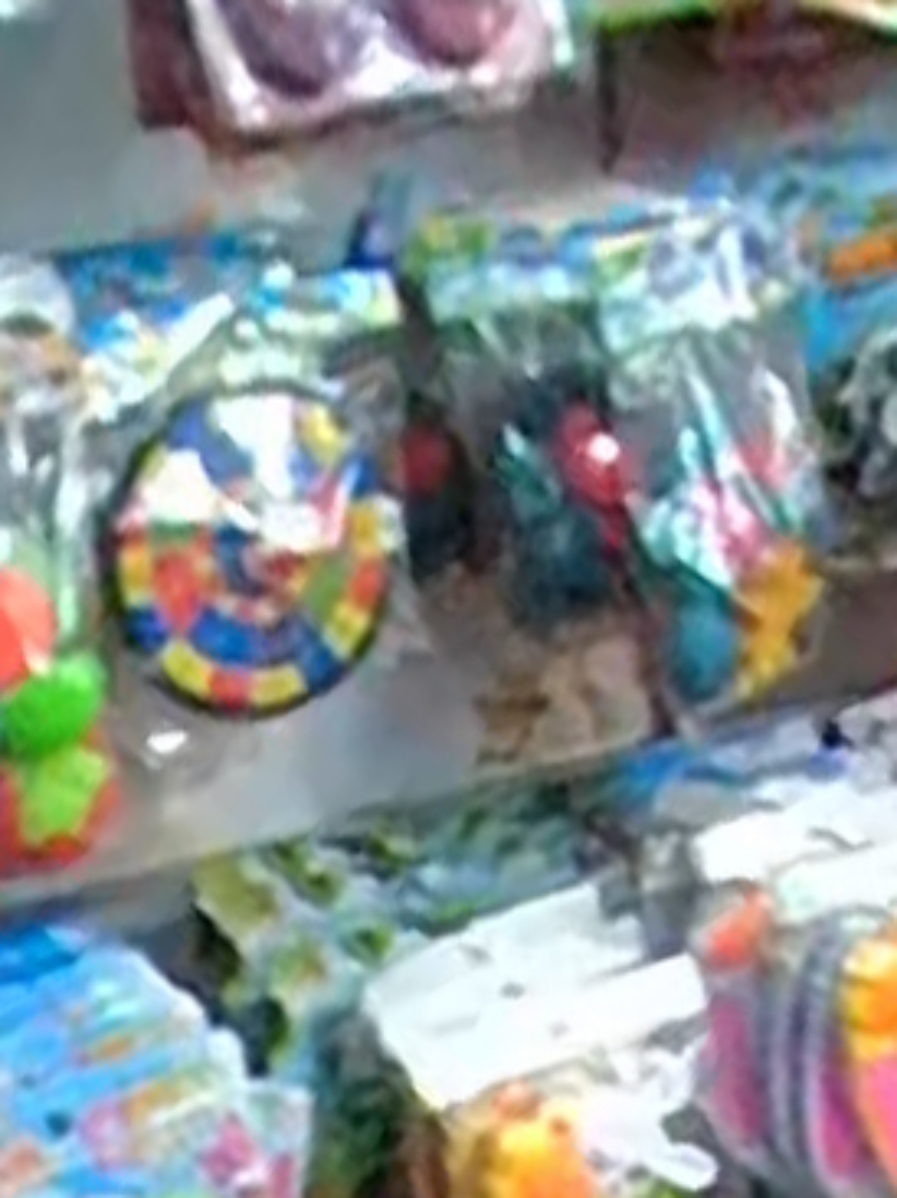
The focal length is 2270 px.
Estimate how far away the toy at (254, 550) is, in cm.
115.6
